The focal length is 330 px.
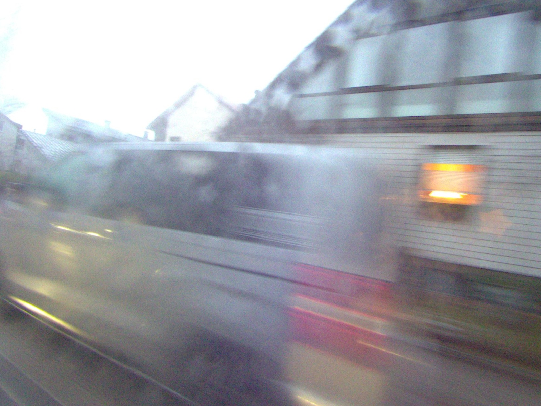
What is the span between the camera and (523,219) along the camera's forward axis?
6182mm

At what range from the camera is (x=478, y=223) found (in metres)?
6.59

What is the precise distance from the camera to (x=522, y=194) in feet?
16.6

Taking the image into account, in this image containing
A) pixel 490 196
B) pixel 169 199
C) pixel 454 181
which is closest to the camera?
pixel 169 199

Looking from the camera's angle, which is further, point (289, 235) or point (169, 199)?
point (169, 199)

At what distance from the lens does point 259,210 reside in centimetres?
189

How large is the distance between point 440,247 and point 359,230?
6.16 m

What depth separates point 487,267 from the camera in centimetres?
639

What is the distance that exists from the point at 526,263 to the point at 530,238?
1.52 ft

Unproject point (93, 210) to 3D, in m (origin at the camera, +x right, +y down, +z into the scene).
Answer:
(-1.40, 0.06, 2.70)

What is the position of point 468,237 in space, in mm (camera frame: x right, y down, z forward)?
(4031, 685, 6655)

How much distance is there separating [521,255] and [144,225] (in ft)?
22.5

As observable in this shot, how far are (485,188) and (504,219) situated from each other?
678 mm

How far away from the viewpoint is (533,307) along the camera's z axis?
4.81 m

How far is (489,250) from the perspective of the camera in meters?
6.43

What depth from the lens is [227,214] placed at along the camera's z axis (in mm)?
1932

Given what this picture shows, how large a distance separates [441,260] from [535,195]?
2054 mm

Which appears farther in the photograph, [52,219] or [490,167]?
[490,167]

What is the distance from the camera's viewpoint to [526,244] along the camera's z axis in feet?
20.1

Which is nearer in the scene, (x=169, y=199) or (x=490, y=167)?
(x=169, y=199)

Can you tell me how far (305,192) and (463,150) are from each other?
21.7 feet

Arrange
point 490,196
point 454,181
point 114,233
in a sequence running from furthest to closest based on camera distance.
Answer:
point 454,181 > point 490,196 > point 114,233

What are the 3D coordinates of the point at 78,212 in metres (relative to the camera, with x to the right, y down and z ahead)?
(-1.56, 0.08, 2.78)
